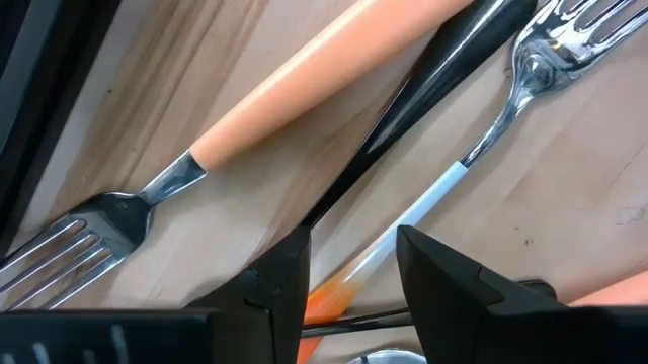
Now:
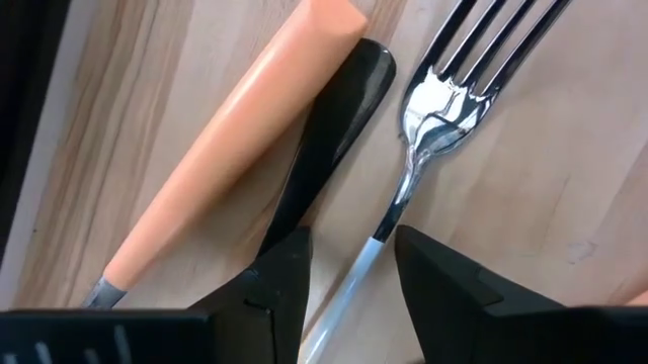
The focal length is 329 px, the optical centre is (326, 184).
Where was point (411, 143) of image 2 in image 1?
[515, 80]
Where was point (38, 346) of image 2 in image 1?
on the gripper
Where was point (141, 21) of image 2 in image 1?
out of view
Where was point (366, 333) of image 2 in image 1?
hidden
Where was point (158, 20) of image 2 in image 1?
out of view
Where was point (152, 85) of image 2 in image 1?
out of view
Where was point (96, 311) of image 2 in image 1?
on the gripper
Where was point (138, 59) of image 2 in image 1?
out of view
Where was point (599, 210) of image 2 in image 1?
out of view
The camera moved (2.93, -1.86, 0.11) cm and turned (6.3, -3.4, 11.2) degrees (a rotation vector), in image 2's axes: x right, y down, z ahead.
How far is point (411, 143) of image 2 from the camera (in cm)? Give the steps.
In image 1: (515, 80)
Lens distortion: small
Without the rotation = (515, 80) rotated by (-6.3, 3.4, -11.2) degrees = (514, 79)
Disparity in x = 514 − 411 = 103 px
Pixels from centre = 514 − 326 = 188 px
Depth = (focal length × move right − pixels from centre × move ahead) / disparity = (329 × 2.93 − 188 × 0.11) / 103 = (963.97 − 20.68) / 103 = 943.29 / 103 = 9.2 cm
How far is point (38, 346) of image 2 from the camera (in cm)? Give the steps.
In image 1: it moves with the camera, so can't triangulate
Estimated depth ≈ 3.5 cm
